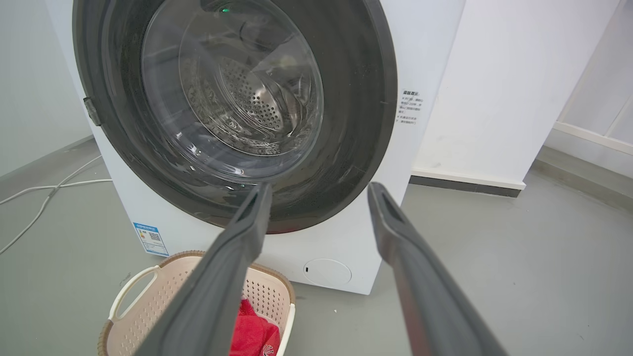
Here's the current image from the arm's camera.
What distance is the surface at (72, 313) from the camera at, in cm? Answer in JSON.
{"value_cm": 53.9}
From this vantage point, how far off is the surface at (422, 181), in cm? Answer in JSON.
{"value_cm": 106.5}
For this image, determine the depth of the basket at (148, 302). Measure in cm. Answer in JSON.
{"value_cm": 47.4}
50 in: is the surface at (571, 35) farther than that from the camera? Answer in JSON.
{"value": false}
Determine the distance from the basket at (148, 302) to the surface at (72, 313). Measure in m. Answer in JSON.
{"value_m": 0.255}
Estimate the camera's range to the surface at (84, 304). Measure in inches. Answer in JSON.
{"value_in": 22.1}
